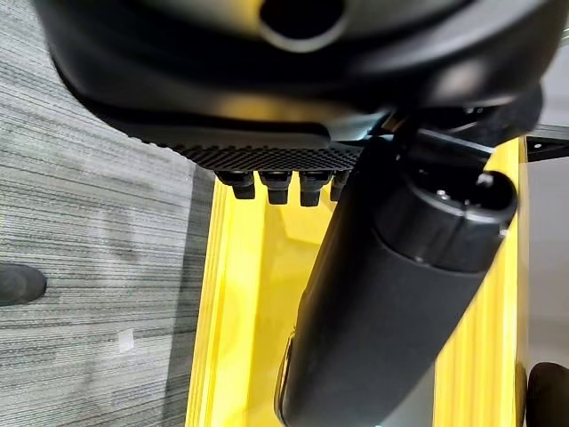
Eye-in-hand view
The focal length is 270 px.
Looking through the camera, pixel (389, 143) is about 6.2 cm away.
The z-distance from the camera to pixel (435, 410) is 23.1 cm.
The distance between the lens and pixel (318, 390) is 8.1 cm.
The distance between the lens and pixel (131, 213) is 54.0 cm.
